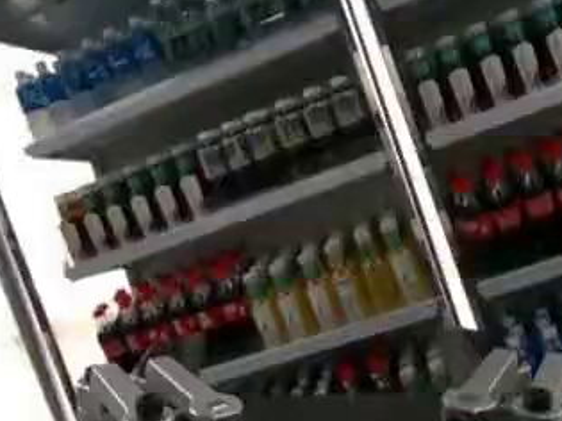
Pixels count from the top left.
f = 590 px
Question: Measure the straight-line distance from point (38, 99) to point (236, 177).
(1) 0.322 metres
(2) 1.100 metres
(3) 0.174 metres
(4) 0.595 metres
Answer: (4) 0.595 metres

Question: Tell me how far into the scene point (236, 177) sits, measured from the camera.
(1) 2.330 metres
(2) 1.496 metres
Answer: (2) 1.496 metres

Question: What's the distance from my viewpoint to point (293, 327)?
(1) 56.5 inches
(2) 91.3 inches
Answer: (1) 56.5 inches

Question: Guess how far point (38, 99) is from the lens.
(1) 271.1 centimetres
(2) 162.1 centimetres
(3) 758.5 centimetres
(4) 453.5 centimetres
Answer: (2) 162.1 centimetres

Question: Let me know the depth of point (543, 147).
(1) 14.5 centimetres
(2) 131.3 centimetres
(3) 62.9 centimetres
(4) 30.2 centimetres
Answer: (2) 131.3 centimetres

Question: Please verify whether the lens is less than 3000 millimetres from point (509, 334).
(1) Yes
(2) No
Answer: (1) Yes

